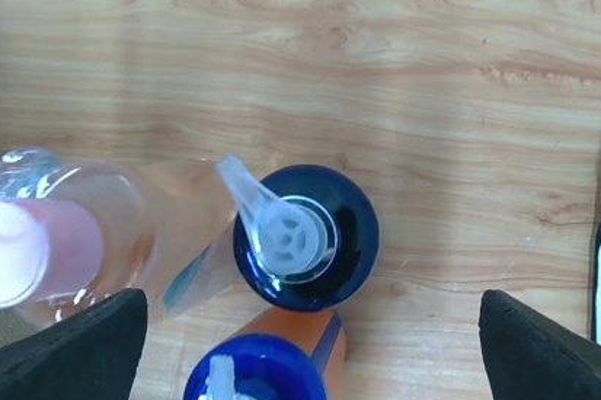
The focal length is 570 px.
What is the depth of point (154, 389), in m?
0.351
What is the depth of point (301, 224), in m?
0.165
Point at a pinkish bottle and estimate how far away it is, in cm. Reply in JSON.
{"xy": [53, 234], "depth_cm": 15.0}
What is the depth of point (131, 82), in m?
0.351
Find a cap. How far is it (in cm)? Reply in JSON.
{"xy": [10, 252], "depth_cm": 14.7}
